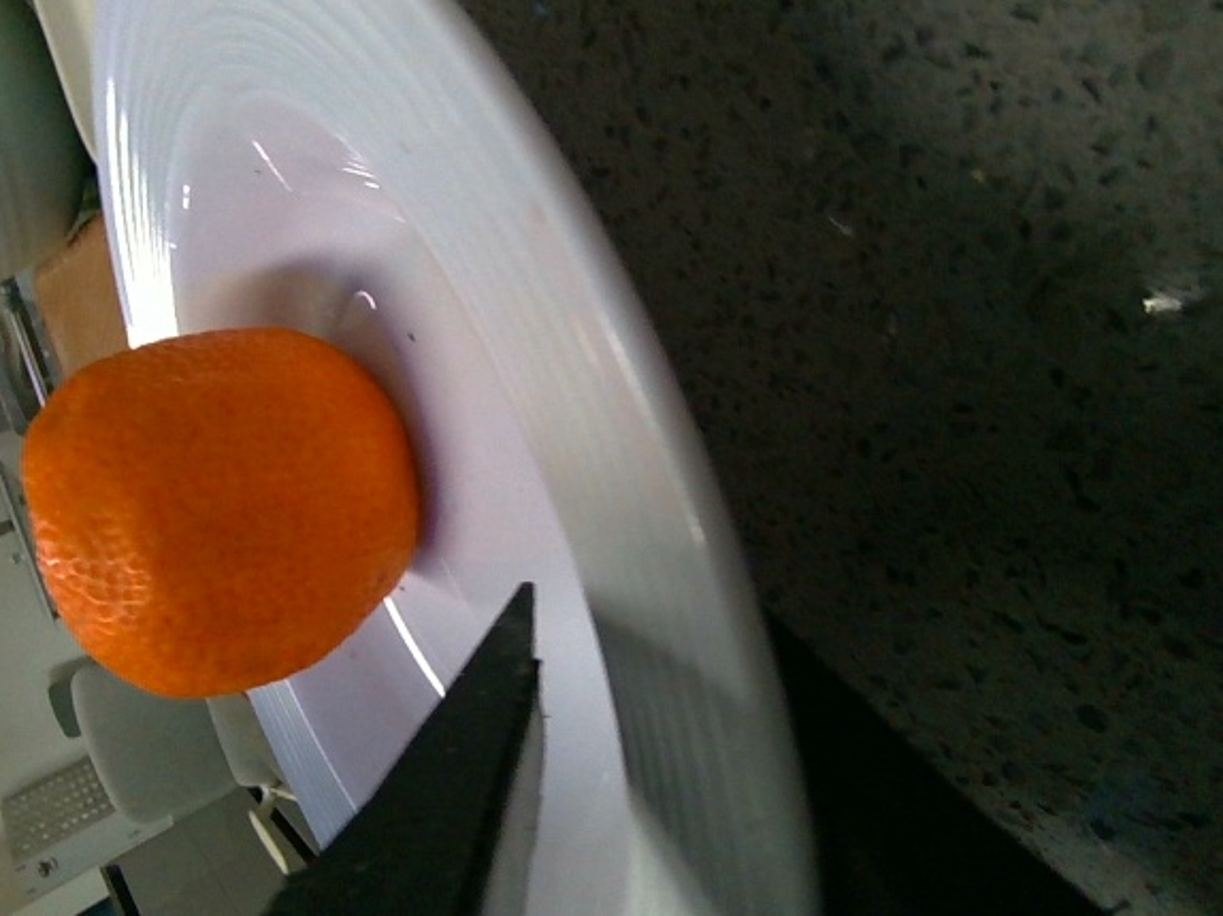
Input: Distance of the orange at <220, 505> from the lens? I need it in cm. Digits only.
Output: 13.1
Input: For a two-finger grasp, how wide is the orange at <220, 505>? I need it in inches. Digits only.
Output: 2.4
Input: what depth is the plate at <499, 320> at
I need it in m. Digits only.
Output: 0.071
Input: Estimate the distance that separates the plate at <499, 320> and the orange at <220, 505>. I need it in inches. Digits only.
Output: 3.1
